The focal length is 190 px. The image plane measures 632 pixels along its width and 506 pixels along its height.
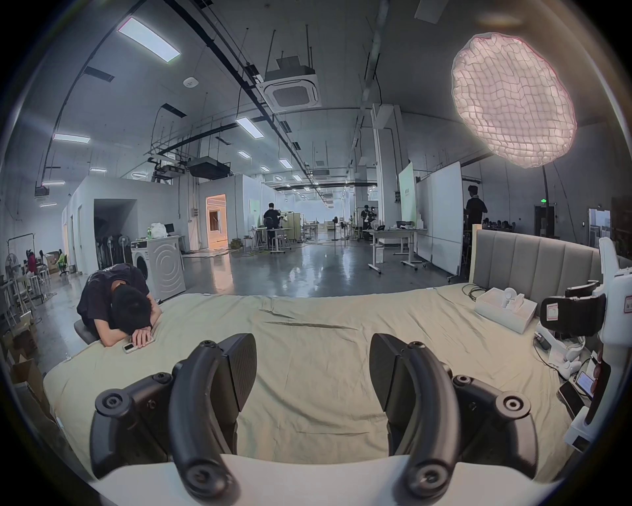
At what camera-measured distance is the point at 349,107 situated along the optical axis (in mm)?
4819

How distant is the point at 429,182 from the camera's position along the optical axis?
3167 millimetres

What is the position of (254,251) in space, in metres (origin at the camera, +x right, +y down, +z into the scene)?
(-2.038, -0.076, 5.950)

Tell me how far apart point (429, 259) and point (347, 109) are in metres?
5.343

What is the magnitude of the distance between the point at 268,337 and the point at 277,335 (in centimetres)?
3.5

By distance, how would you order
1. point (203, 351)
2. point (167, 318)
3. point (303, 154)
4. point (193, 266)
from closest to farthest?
1. point (203, 351)
2. point (167, 318)
3. point (193, 266)
4. point (303, 154)

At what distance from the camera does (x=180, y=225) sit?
6126 mm

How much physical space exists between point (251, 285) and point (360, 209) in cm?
525.2

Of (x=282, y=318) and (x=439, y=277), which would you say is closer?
(x=282, y=318)

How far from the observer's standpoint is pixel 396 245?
5.518 metres

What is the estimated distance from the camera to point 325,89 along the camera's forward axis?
390.6cm

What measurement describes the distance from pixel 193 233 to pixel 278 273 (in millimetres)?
5264

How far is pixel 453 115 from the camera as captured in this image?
436.3 centimetres

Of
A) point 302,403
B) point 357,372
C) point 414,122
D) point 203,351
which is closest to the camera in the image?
point 203,351

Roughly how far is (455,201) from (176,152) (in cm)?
846.5

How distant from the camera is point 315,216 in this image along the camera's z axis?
7.121 m

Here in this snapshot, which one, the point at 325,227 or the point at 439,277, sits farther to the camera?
the point at 325,227

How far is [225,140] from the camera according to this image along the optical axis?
5.711 m

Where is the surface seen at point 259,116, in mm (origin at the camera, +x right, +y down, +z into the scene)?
(-1472, -3573, 3874)

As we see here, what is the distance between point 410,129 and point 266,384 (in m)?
7.773

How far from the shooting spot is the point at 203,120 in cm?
401.3

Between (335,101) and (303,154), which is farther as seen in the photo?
(303,154)

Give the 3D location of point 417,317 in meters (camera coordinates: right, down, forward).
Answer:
(0.432, 0.271, 0.691)
